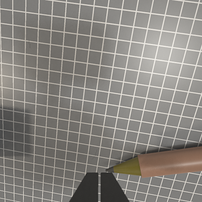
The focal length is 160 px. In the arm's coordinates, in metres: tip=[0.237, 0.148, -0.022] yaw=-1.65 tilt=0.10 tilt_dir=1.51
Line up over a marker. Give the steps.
Marker: at (162, 163)
Where the gripper would land: (104, 144)
Offset right in the image ≈ 0.039 m
Offset up in the image ≈ -0.003 m
Image right, in the arm's axes = (cos(yaw), sin(yaw)) = (cos(-1.65), sin(-1.65)) = (-0.079, -0.997)
Image up, in the arm's axes = (-sin(yaw), cos(yaw)) = (0.997, -0.079)
Move = offset right * image right + offset up * image up = 0.039 * (-0.079, -0.997) + (-0.003) * (0.997, -0.079) = (-0.006, -0.039) m
New position = tip + move = (0.237, 0.148) + (-0.006, -0.039) = (0.231, 0.109) m
Length of the move = sqrt((-0.006)^2 + (-0.039)^2) = 0.039 m
Lined up already (within 0.02 m)? 0.039 >= 0.02, so no
